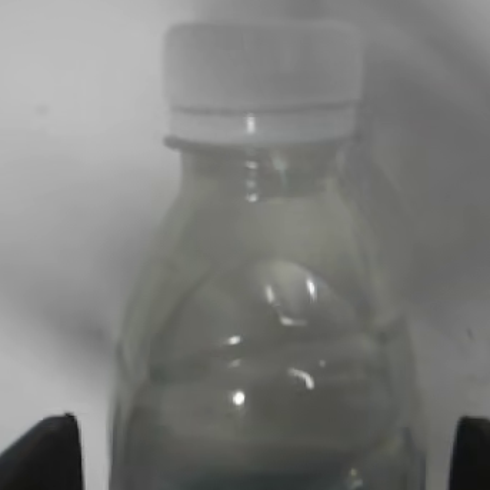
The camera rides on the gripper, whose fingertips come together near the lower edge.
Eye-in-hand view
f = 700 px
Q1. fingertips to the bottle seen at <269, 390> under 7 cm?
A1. Yep

